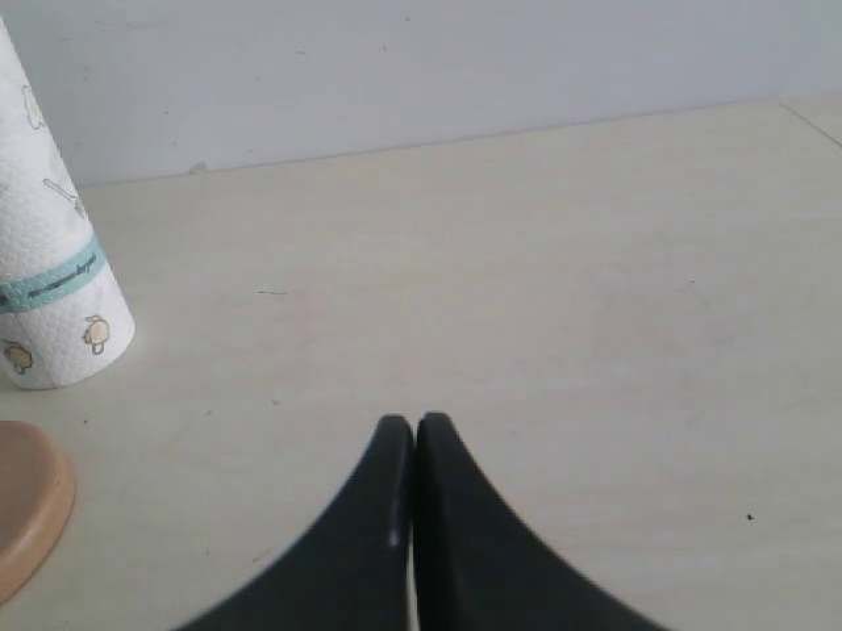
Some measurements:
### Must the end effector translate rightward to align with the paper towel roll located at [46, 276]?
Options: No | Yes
No

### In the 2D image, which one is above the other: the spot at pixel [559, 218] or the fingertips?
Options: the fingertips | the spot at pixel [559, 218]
the spot at pixel [559, 218]

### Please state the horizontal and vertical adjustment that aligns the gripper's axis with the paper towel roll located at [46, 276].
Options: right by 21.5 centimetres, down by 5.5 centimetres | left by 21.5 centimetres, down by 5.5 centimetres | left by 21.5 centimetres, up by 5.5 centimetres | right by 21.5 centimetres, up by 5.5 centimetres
left by 21.5 centimetres, down by 5.5 centimetres

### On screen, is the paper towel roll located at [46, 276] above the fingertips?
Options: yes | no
yes

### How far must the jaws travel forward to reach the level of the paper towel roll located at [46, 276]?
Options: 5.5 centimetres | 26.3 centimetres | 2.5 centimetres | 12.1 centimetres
26.3 centimetres

